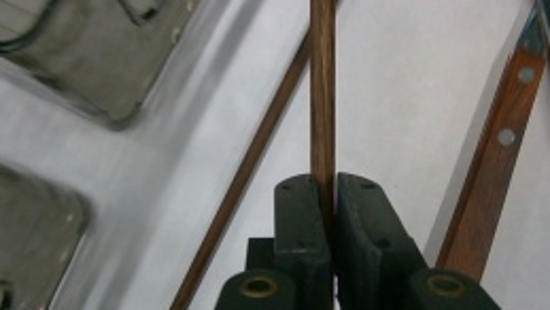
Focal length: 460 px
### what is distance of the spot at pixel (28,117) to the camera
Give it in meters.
0.196 meters.

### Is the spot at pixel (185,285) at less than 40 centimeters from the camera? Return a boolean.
True

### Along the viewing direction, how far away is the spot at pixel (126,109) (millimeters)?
182 millimeters.

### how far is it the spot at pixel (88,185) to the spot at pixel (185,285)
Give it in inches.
2.2 inches.

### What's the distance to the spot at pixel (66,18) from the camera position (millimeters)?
126 millimeters.

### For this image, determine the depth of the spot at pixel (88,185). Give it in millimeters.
187 millimeters.

